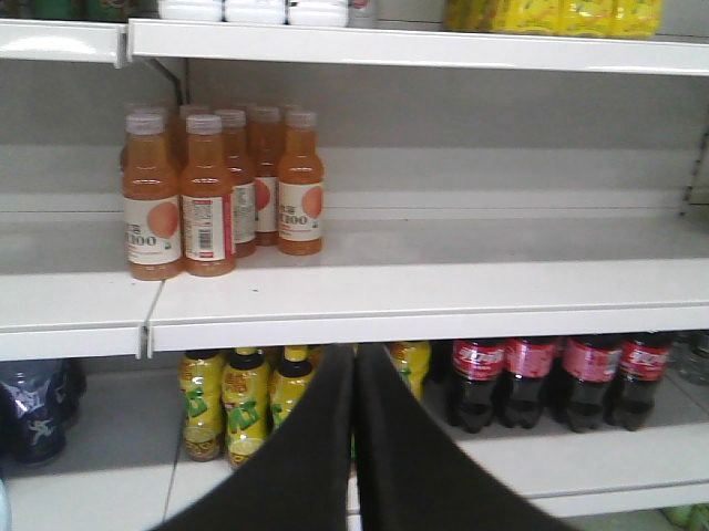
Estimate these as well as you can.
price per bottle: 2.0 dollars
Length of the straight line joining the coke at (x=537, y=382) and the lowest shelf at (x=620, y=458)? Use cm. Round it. 17 cm.
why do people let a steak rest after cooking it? resting helps the meat hold on to its juices when you cut it.
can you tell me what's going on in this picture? it shows white store-style shelves with groups of bottled drinks on them and a dark, blurry shape in front at the bottom.
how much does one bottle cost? one bottle costs 2.0 dollars.
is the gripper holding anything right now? no, it doesn't look like it's holding anything.
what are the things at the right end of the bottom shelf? they're dark bottles with red labels that look like cola.
